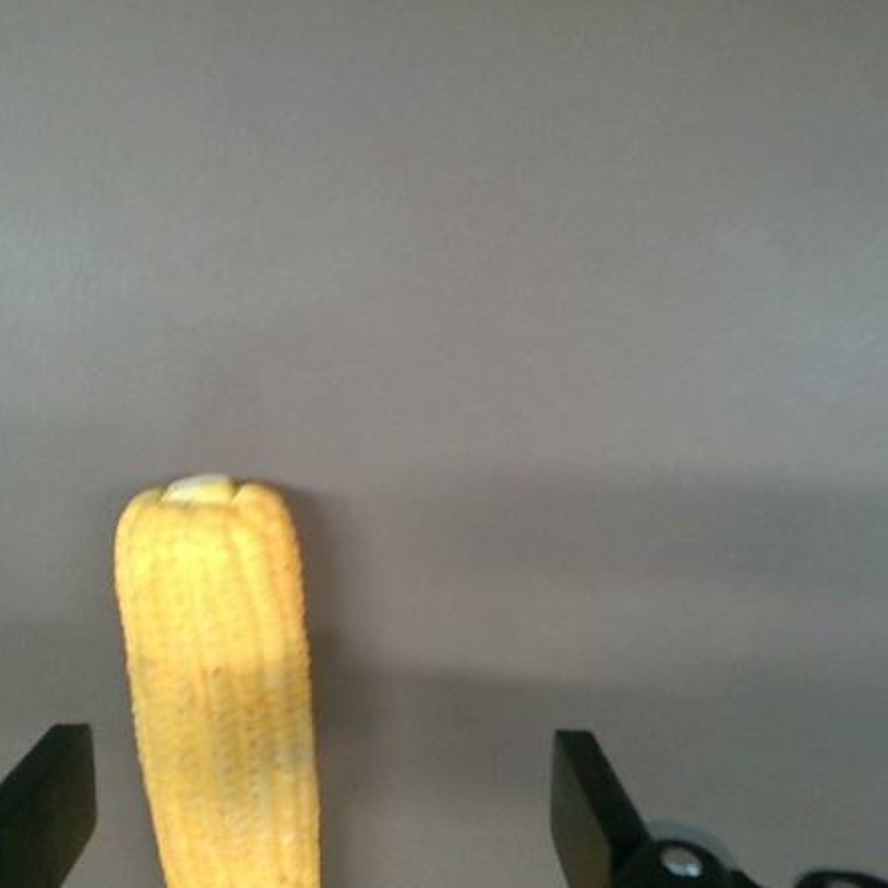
### How far left or right, up or down, and forward or back must the fingertips move to reach the corn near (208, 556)? A rough figure will do.
33 mm to the left; 32 mm up; 39 mm forward

